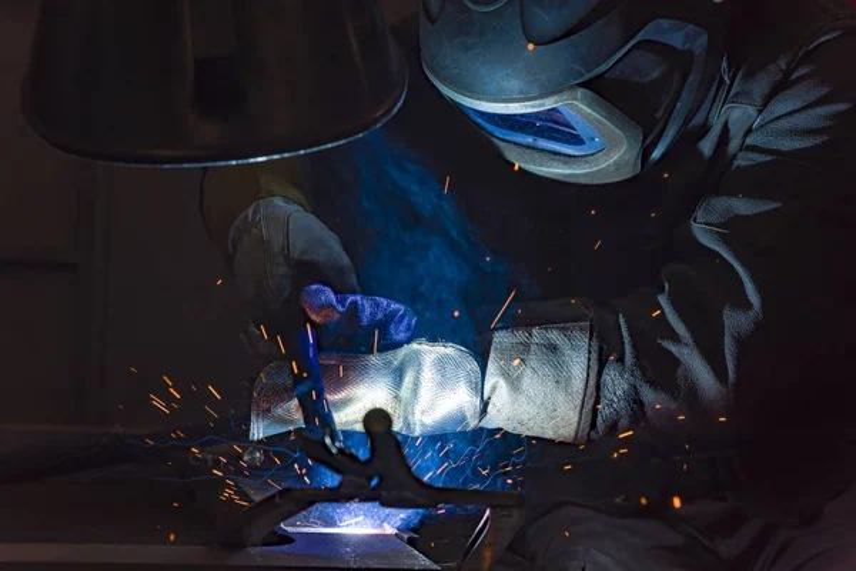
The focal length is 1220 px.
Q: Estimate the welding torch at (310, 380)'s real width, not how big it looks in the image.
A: I'd say 2.5 cm.
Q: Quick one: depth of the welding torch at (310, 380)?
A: About 115.5 cm from the camera.
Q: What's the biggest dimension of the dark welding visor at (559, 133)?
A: around 21.3 cm
